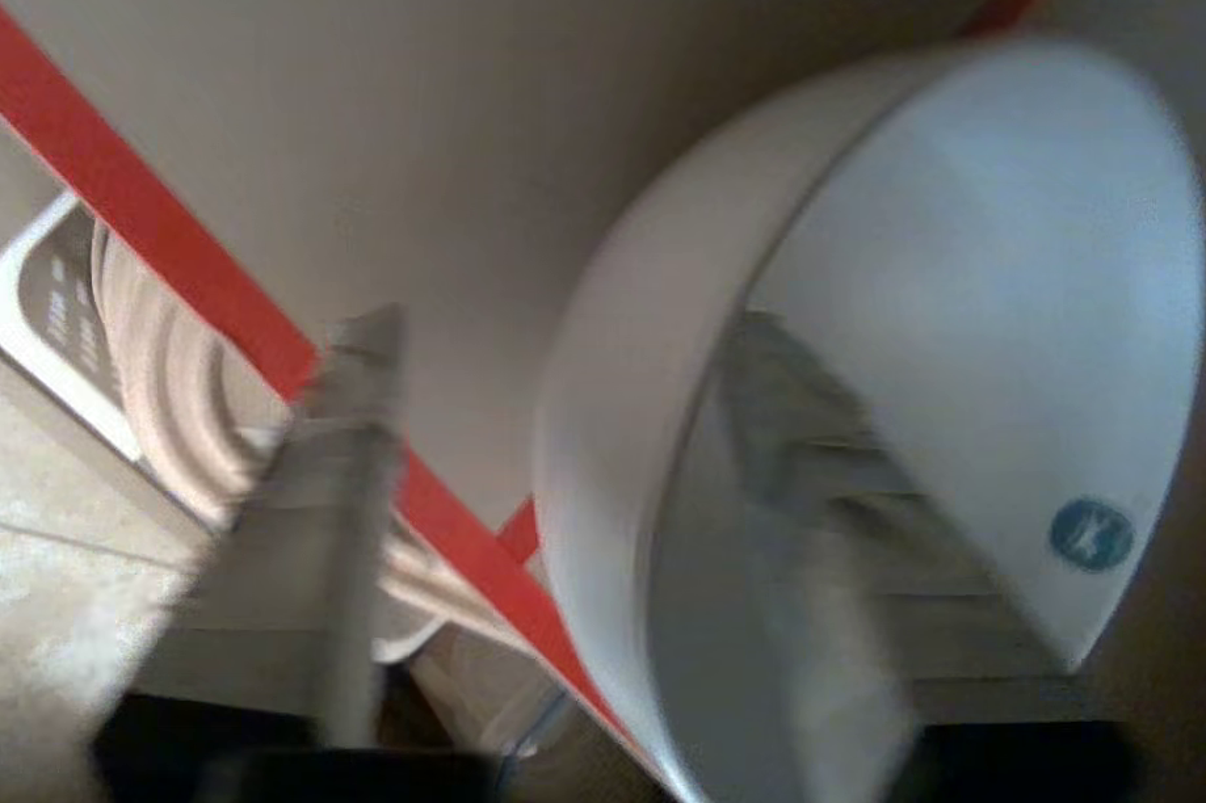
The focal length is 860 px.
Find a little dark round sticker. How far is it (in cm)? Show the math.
Location: (1091, 537)
Edge pixels: (1076, 566), (1106, 506)
Size in pixels = √((1106 - 1076)² + (566 - 506)²) = 67 px
True size ≈ 1.2 cm
Depth = focal length × true size / size in pixels = 860 × 1.2 / 67 = 15.4 cm
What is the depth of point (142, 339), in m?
0.22
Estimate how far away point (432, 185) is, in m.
0.13
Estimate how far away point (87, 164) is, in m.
0.11
